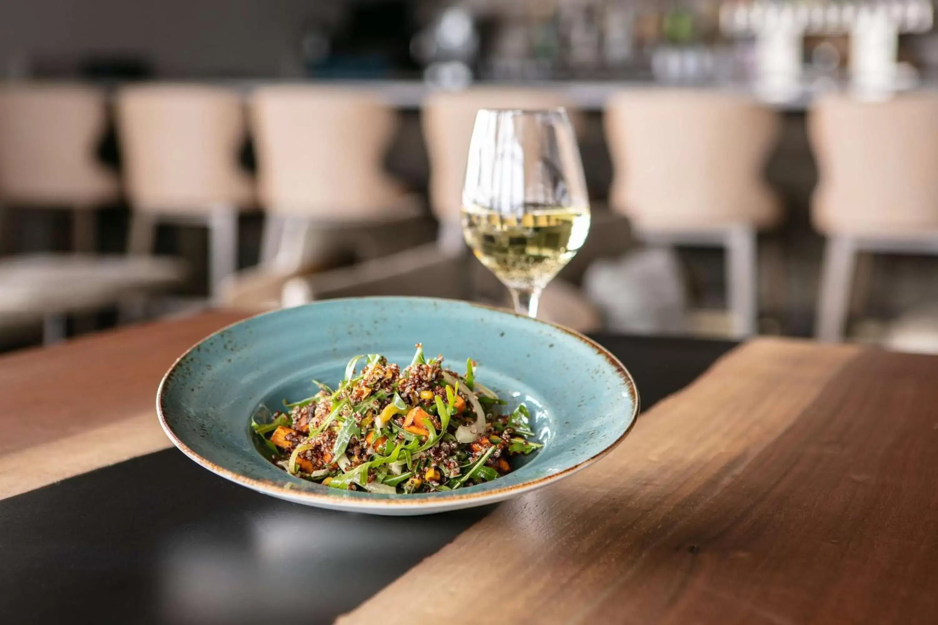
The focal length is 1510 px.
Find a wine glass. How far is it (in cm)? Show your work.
Position in the image: (524, 199)
Edge pixels: (522, 111), (528, 315)
Span in the image = sqrt((528 - 522)^2 + (315 - 111)^2) = 204 px
Actual span: about 13.8 cm
Distance = focal length * actual span / span in the image = 1510 * 13.8 / 204 = 102.1 cm
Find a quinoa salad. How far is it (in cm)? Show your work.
Position in the image: (398, 428)
Edge pixels: (254, 431), (530, 425)
Span in the image = sqrt((530 - 254)^2 + (431 - 425)^2) = 276 px
Actual span: about 15.4 cm
Distance = focal length * actual span / span in the image = 1510 * 15.4 / 276 = 84.3 cm
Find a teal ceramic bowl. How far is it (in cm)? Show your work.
Position in the image: (393, 327)
Edge pixels: (157, 394), (633, 391)
Span in the image = sqrt((633 - 157)^2 + (394 - 391)^2) = 476 px
Actual span: about 29.0 cm
Distance = focal length * actual span / span in the image = 1510 * 29.0 / 476 = 92.0 cm
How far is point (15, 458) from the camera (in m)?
0.913
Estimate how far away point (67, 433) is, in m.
0.957
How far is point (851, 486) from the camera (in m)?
0.887
